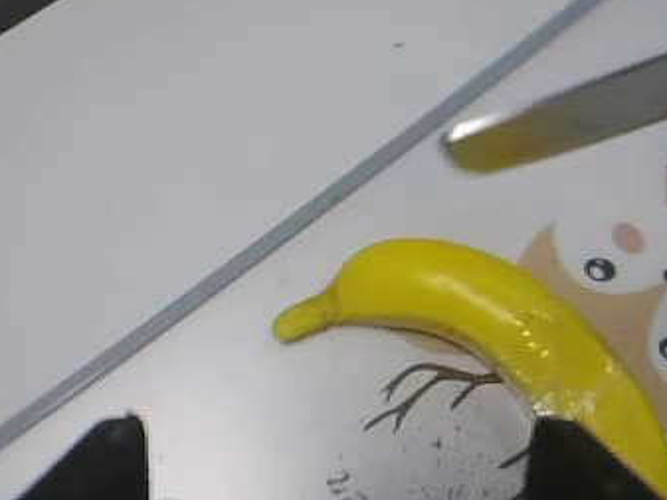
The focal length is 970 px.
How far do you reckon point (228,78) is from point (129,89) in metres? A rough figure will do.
0.04
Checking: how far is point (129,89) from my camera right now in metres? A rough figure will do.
0.40
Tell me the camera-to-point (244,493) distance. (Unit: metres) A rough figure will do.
0.35
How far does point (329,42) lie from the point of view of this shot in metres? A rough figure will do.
0.41
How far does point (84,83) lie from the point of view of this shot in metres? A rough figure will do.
0.40
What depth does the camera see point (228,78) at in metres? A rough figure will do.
0.40
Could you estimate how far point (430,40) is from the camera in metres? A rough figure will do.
0.41
